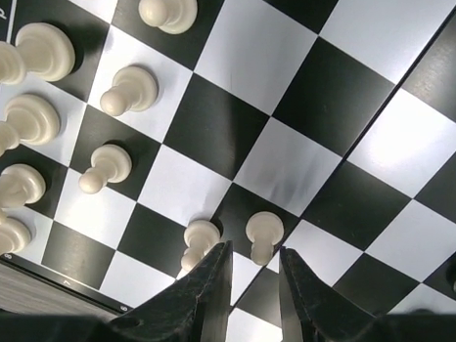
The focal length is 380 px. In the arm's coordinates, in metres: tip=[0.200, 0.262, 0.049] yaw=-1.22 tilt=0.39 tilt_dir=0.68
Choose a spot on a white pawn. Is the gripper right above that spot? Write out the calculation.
White pawn: at (168, 9)
Spot straight below the gripper: (253, 255)
Offset right in the picture ≈ -0.024 m
Offset up in the picture ≈ 0.085 m
Picture right, in the arm's axes = (cos(yaw), sin(yaw)) = (cos(-1.22), sin(-1.22)) = (0.344, -0.939)
Picture up, in the arm's axes = (-sin(yaw), cos(yaw)) = (0.939, 0.344)
Move = offset right · picture right + offset up · picture up = -0.024 · (0.344, -0.939) + 0.085 · (0.939, 0.344) = (0.072, 0.052) m
New position = tip + move = (0.200, 0.262) + (0.072, 0.052) = (0.272, 0.314) m
Distance to move = √(0.072² + 0.052²) = 0.089 m
Lined up (within 0.02 m)? 0.089 ≥ 0.02, so no
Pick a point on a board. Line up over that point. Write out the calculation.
Board: at (388, 112)
Spot straight below the gripper: (253, 255)
Offset right in the picture ≈ 0.045 m
Offset up in the picture ≈ 0.053 m
Picture right, in the arm's axes = (cos(yaw), sin(yaw)) = (cos(-1.22), sin(-1.22)) = (0.344, -0.939)
Picture up, in the arm's axes = (-sin(yaw), cos(yaw)) = (0.939, 0.344)
Move = offset right · picture right + offset up · picture up = 0.045 · (0.344, -0.939) + 0.053 · (0.939, 0.344) = (0.065, -0.024) m
New position = tip + move = (0.200, 0.262) + (0.065, -0.024) = (0.265, 0.238) m
Distance to move = √(0.065² + (-0.024)²) = 0.069 m
Lined up before the move (within 0.02 m)? 0.069 ≥ 0.02, so no
